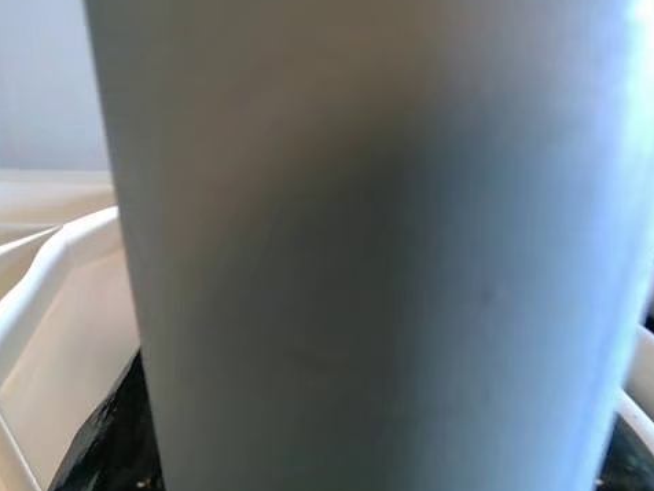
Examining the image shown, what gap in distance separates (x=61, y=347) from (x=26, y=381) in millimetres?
35

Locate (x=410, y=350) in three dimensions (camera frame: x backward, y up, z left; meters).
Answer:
(-0.052, -0.010, -0.008)

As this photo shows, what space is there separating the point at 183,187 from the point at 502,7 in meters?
0.03

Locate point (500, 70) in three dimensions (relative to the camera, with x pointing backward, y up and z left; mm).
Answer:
(-47, 14, -14)

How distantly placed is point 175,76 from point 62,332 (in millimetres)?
273

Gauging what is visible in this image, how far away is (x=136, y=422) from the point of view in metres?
0.06

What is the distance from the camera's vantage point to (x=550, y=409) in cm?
5.7

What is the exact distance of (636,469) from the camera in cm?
6.7

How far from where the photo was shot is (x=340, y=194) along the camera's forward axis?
0.05m

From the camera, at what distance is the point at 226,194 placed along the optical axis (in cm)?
4.9

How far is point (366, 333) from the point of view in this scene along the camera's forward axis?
52 millimetres

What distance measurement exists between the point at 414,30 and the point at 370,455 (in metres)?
0.04

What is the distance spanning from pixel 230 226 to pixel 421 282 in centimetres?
1.8

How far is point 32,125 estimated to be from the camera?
23.91 inches

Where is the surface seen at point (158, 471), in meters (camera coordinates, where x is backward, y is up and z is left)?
(-0.059, -0.025, 0.018)

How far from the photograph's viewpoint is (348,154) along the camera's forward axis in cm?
4.8

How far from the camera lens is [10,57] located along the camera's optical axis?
586mm

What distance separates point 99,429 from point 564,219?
0.06 m
